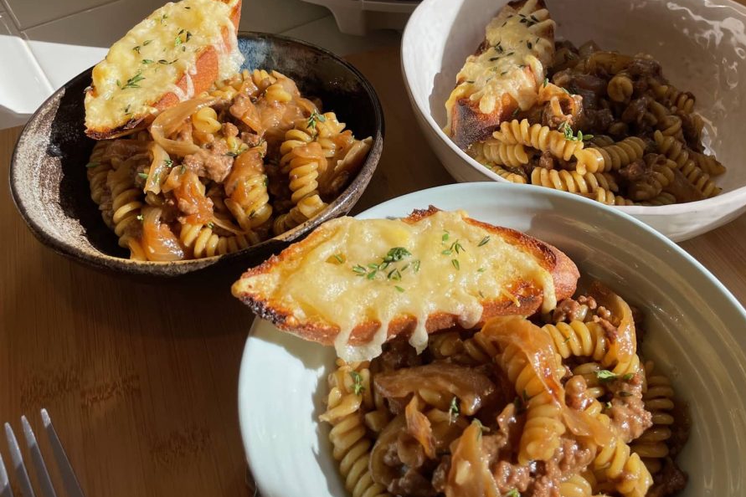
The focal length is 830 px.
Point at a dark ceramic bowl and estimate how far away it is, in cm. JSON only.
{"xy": [72, 149], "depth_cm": 39.0}
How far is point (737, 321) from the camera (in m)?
0.281
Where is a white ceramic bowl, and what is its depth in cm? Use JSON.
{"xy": [635, 22], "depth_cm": 45.3}
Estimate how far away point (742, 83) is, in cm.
42.2
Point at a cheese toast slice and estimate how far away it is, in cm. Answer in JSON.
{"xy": [404, 279], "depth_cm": 29.1}
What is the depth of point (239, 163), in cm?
36.9
